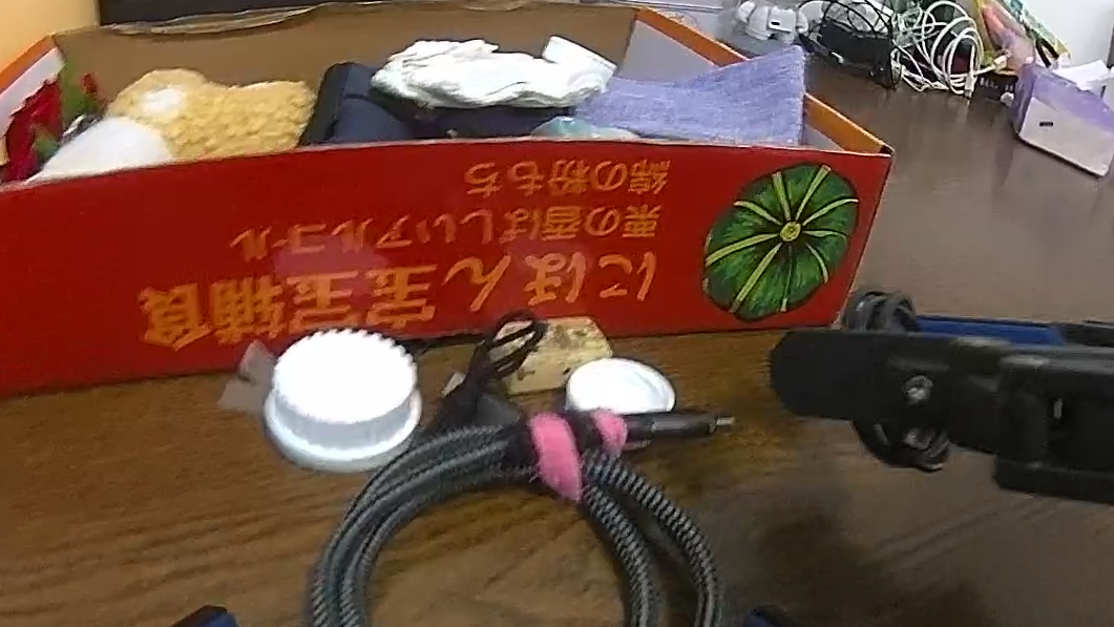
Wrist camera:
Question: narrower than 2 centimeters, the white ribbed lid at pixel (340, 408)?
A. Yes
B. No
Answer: B

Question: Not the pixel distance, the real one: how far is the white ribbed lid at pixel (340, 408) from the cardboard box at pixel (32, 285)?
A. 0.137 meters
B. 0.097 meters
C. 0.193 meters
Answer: B

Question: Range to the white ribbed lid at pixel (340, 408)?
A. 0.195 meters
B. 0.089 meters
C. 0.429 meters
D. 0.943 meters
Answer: A

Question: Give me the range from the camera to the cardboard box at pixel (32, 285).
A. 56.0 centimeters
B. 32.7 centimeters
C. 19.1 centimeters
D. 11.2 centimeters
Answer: C

